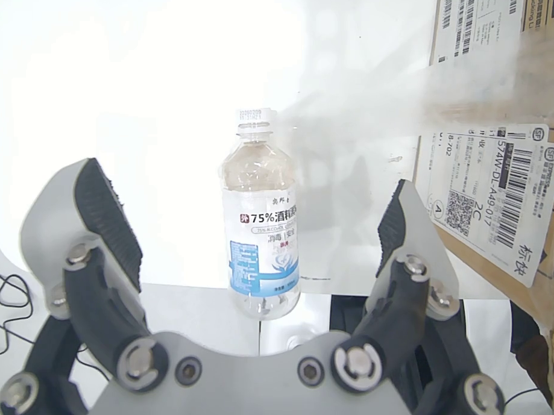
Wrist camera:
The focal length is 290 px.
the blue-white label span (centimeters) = 8.3
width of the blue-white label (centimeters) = 5.5
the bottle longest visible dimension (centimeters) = 17.1
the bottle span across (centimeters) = 5.6
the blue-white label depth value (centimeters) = 21.7
